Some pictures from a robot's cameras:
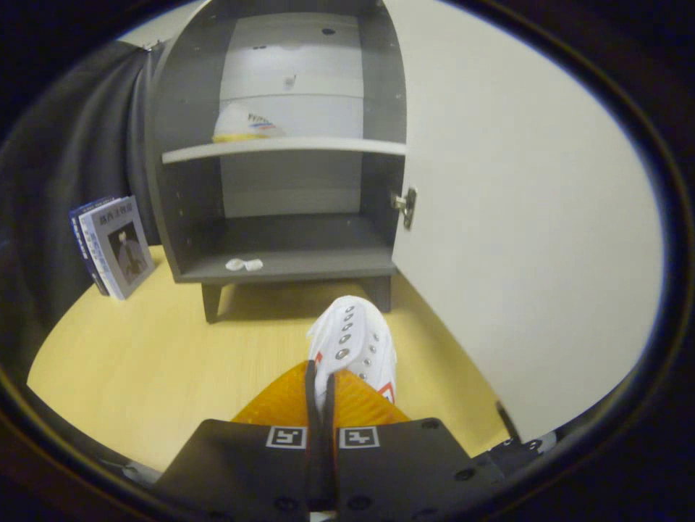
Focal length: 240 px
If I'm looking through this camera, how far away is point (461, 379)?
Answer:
30.7cm
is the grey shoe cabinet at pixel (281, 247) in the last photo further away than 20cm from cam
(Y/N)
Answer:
Y
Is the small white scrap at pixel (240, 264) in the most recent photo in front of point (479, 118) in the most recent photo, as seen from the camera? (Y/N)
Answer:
N
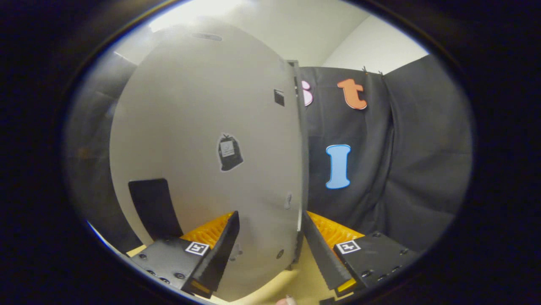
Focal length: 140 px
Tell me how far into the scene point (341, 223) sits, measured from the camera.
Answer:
80.3cm
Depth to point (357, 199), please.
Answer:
76.7cm
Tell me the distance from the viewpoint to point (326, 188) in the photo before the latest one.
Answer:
55.3cm
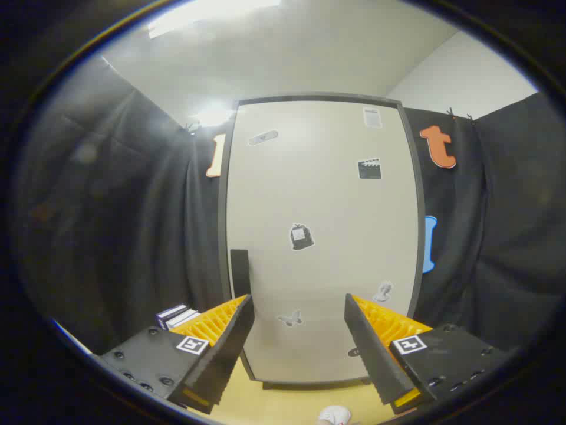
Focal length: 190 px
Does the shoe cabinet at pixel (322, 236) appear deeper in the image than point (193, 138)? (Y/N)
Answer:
N
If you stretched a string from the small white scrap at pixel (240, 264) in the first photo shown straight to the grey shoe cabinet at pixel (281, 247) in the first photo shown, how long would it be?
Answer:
8.5cm
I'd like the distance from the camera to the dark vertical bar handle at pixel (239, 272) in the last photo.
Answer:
29.6cm
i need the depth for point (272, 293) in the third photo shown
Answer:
30.5cm
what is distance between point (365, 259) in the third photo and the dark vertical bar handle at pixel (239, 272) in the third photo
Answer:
21.2cm
